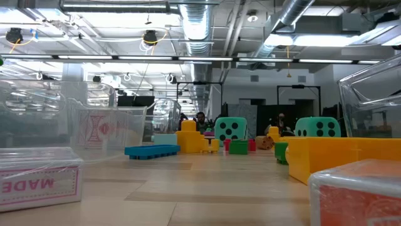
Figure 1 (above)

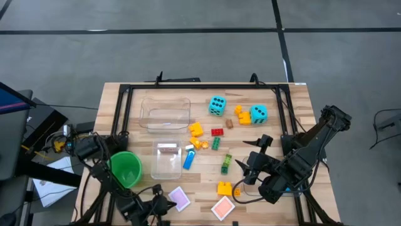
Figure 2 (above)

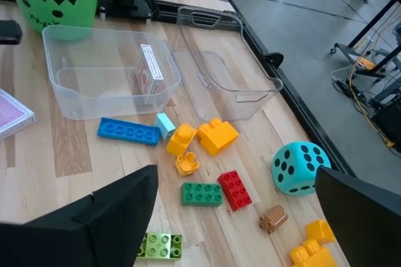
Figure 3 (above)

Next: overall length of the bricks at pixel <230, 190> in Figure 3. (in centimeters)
Measured along its longest side, the bricks at pixel <230, 190> in Figure 3 is about 6.5cm.
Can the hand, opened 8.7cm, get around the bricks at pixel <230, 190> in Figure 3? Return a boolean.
True
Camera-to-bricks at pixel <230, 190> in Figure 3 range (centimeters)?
Measured from the camera, the bricks at pixel <230, 190> in Figure 3 is 41.1cm away.
